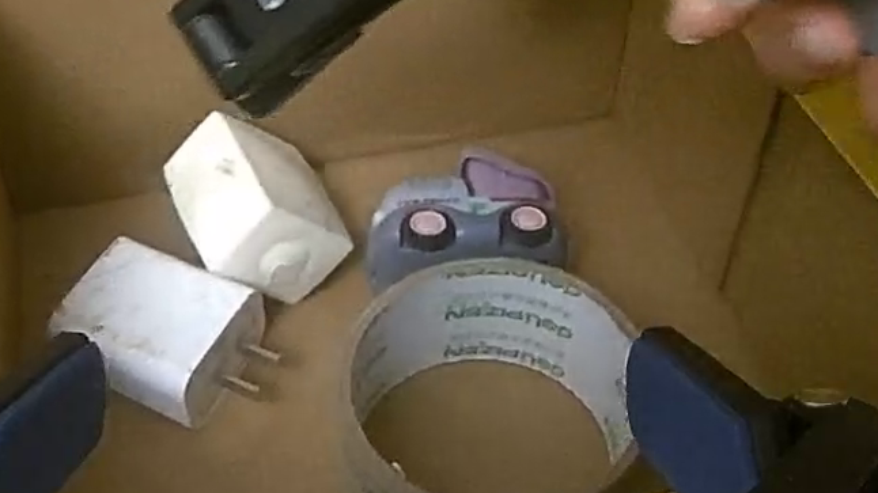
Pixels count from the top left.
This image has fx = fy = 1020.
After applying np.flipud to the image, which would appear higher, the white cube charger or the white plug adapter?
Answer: the white plug adapter
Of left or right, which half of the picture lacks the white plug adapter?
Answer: right
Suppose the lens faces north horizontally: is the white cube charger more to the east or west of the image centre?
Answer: west
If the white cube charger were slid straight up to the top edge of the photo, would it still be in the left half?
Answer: yes
